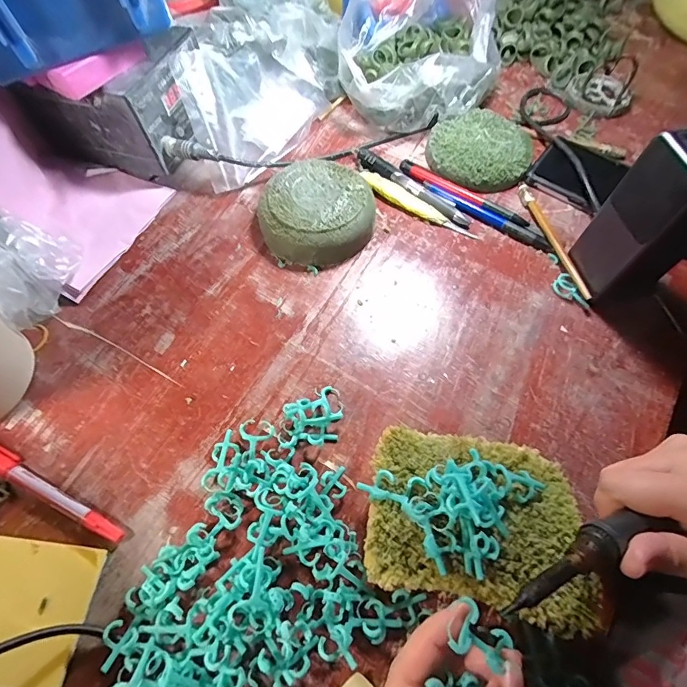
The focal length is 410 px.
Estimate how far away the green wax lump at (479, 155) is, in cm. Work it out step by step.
Edge pixels: (424, 150), (534, 150)
Actual size parallel to the image plane ≈ 11.6 cm
Apparent size = 534 - 424 = 110 px
Distance from the camera = focal length * actual size / apparent size = 410 * 11.6 / 110 = 43.2 cm
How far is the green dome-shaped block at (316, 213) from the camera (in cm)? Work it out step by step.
Edge pixels: (256, 213), (376, 213)
Actual size parallel to the image plane ≈ 11.1 cm
Apparent size = 376 - 256 = 120 px
Distance from the camera = focal length * actual size / apparent size = 410 * 11.1 / 120 = 37.9 cm
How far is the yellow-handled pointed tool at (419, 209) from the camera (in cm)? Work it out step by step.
Edge pixels: (366, 170), (475, 239)
Actual size parallel to the image plane ≈ 12.8 cm
Apparent size = sqrt((475 - 366)^2 + (239 - 170)^2) = 129 px
Distance from the camera = focal length * actual size / apparent size = 410 * 12.8 / 129 = 40.7 cm
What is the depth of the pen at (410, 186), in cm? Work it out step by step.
Edge pixels: (357, 152), (469, 224)
Actual size parallel to the image plane ≈ 13.5 cm
Apparent size = sqrt((469 - 357)^2 + (224 - 152)^2) = 133 px
Distance from the camera = focal length * actual size / apparent size = 410 * 13.5 / 133 = 41.6 cm
